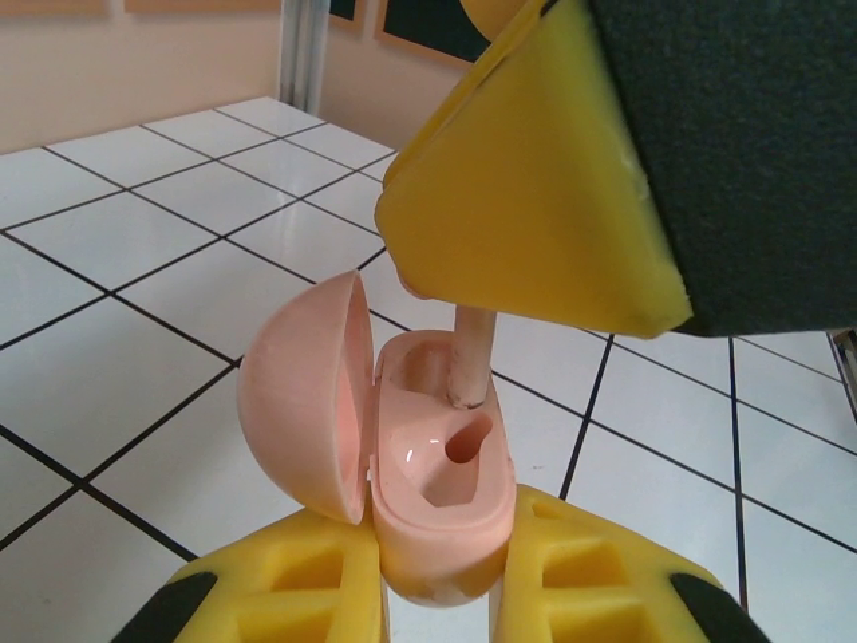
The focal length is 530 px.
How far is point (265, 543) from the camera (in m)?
0.069
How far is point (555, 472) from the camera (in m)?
0.305
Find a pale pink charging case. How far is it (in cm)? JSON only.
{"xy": [323, 425], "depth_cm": 6.2}
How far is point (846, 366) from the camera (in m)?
0.505
